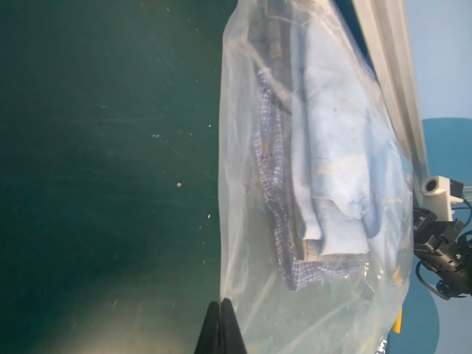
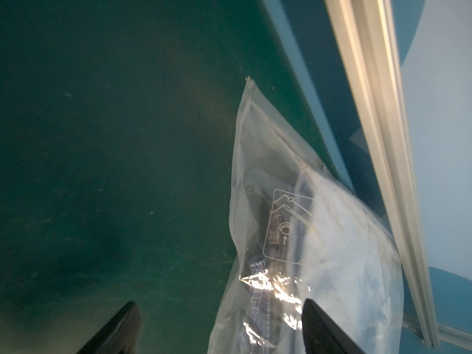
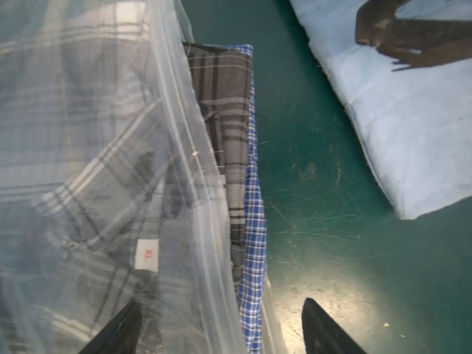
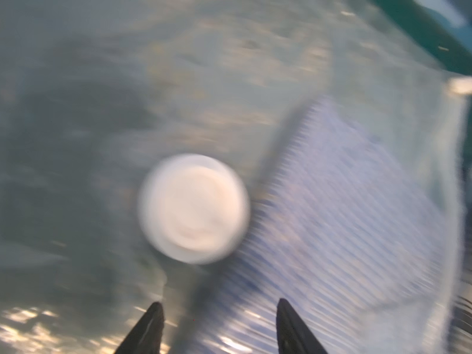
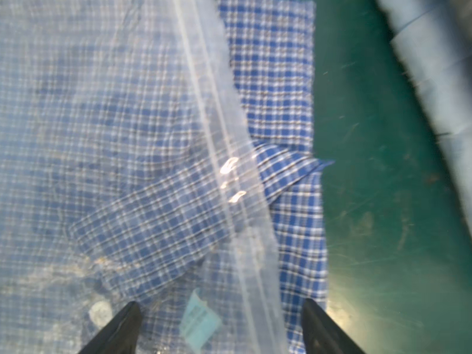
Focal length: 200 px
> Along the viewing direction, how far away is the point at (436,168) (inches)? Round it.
5 inches.
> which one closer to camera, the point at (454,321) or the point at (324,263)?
The point at (324,263).
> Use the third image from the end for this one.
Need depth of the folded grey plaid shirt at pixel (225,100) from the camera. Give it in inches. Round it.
6 inches.
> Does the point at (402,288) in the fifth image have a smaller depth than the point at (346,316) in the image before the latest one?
Yes.
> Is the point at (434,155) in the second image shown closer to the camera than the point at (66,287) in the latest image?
No.
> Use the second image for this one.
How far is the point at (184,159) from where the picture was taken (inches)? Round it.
5 inches.
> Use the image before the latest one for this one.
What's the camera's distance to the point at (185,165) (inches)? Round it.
4 inches.
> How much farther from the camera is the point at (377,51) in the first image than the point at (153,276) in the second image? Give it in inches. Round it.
3 inches.
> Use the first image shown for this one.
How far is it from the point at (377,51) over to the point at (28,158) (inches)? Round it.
11 inches.
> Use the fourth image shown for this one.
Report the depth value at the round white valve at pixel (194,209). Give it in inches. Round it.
4 inches.
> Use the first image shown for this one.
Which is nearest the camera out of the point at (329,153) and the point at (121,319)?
The point at (121,319).
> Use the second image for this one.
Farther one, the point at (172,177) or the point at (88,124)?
The point at (172,177).
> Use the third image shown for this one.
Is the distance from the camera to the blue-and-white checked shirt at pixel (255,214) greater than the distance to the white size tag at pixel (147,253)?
Yes.
